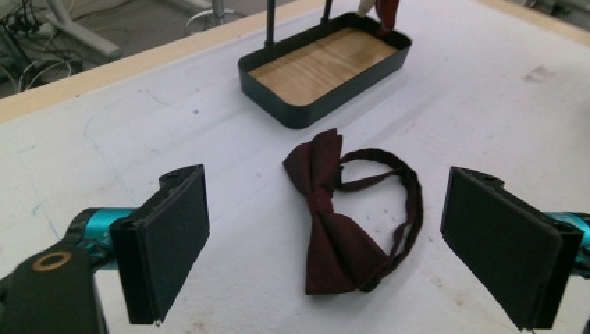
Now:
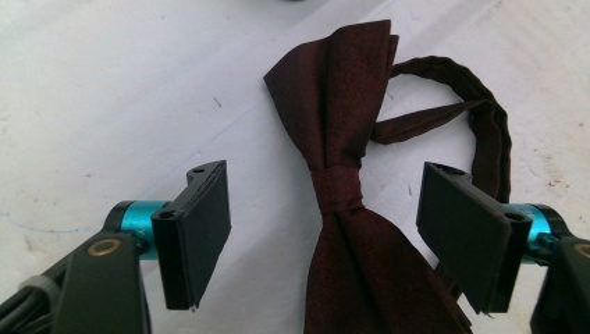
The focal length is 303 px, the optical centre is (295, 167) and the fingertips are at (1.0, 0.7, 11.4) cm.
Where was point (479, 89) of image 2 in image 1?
[398, 161]
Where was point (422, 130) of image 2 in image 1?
[370, 184]
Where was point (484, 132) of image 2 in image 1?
[408, 184]
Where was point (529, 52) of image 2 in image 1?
[434, 146]
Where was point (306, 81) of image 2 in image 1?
[302, 158]
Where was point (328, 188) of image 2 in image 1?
[314, 203]
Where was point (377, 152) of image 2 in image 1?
[347, 197]
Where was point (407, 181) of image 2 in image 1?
[365, 212]
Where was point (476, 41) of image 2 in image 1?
[401, 142]
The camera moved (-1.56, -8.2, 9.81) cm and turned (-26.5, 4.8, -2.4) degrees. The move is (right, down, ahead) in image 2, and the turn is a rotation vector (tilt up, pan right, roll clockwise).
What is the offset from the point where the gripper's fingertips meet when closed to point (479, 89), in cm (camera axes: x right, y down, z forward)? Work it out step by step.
Same point in image 1: (398, 161)
Lens distortion: small
Corrected for the turn = (398, 161) rotated by (26.5, -4.8, 2.4) degrees = (384, 15)
Disparity in x = 384 − 479 = -95 px
Pixels from centre = 384 − 295 = 89 px
Depth = (focal length × move right − pixels from centre × move ahead) / disparity = (303 × (-1.56) − 89 × 9.81) / (-95) = (-472.68 − 873.09) / (-95) = -1345.77 / (-95) = 14.2 cm
Right of the camera = (x − centre x) × depth / focal length = (479 − 295) × 14.2 / 303 = 8.6 cm
Down from the camera = (y − centre y) × depth / focal length = (89 − 167) × 14.2 / 303 = -3.7 cm
Offset = (right, down, depth) − fingertips = (8.6, -3.7, 14.2) − (1.0, 0.7, 11.4) = (7.6, -4.4, 2.8) cm
Would the fingertips close on that exact spot? no
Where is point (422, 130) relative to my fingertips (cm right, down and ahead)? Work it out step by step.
Same point in image 1: (370, 184)
Lens distortion: small
Corrected for the turn = (370, 184) rotated by (26.5, -4.8, 2.4) degrees = (350, 41)
Disparity in y = 41 − 130 = -89 px
Pixels from centre = 41 − 167 = -126 px
Depth = (focal length × move down − pixels from centre × move ahead) / disparity = (303 × (-8.2) − (-126) × 9.81) / (-89) = (-2484.6 − (-1236.06)) / (-89) = -1248.54 / (-89) = 14.0 cm
Right of the camera = (x − centre x) × depth / focal length = (422 − 295) × 14.0 / 303 = 5.9 cm
Down from the camera = (y − centre y) × depth / focal length = (130 − 167) × 14.0 / 303 = -1.7 cm
Offset = (right, down, depth) − fingertips = (5.9, -1.7, 14.0) − (1.0, 0.7, 11.4) = (4.9, -2.4, 2.6) cm
Would the fingertips close on that exact spot? no
